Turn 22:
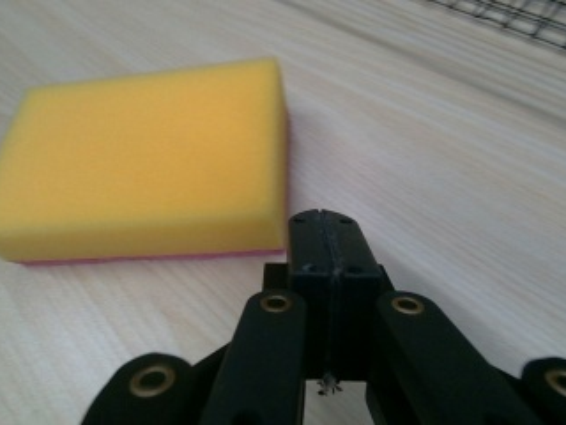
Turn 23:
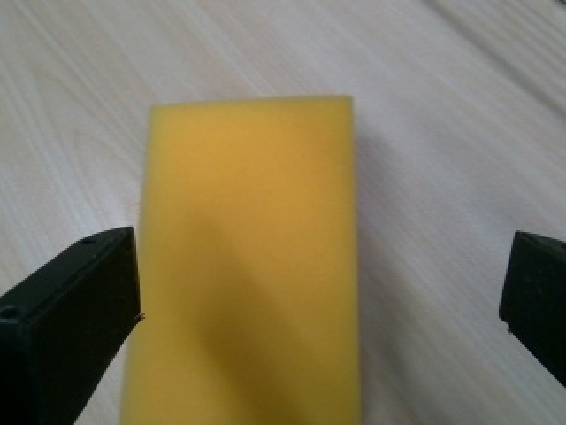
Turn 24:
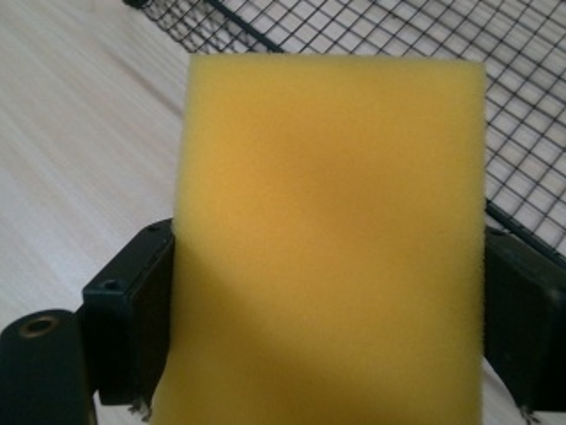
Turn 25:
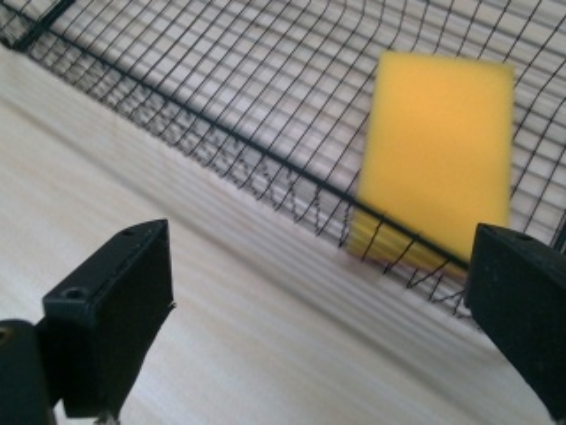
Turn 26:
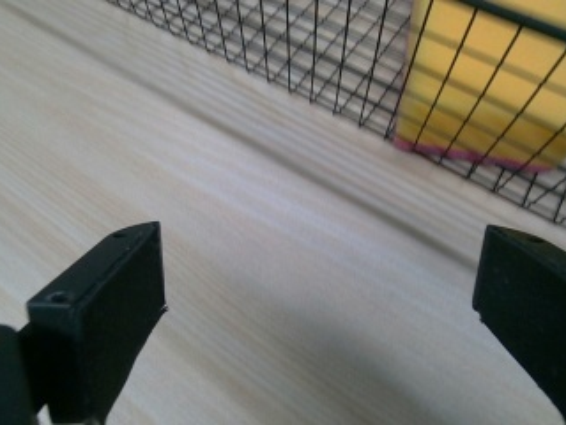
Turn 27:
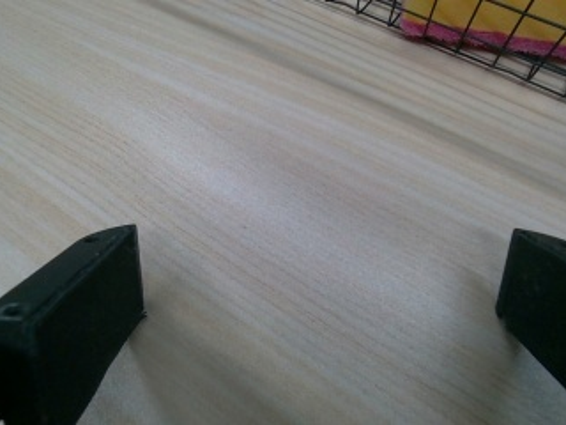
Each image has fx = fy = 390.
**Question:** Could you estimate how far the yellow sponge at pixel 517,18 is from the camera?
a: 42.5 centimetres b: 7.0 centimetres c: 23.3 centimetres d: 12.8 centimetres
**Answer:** d

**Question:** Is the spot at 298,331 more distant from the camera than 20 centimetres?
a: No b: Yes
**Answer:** a

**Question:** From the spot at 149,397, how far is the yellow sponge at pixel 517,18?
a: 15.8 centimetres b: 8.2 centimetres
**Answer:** a

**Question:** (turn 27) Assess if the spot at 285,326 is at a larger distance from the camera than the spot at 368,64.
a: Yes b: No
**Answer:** b

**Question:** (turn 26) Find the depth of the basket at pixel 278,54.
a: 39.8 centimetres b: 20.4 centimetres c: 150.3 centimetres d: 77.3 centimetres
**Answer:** b

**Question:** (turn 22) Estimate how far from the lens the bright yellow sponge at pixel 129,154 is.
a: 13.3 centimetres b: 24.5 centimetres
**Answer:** a

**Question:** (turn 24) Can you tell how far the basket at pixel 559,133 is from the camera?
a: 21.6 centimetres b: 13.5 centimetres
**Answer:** a

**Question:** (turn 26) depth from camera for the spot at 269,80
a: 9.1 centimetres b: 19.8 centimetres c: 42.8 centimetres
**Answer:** b

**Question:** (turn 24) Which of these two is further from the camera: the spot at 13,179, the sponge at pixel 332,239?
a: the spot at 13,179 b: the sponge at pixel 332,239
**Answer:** a

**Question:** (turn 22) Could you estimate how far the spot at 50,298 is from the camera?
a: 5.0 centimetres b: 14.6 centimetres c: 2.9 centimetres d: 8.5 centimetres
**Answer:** b

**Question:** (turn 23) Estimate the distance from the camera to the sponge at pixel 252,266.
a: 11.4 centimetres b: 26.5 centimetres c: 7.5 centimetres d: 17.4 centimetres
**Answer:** a

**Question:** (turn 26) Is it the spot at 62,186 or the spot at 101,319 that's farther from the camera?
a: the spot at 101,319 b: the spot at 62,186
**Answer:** b

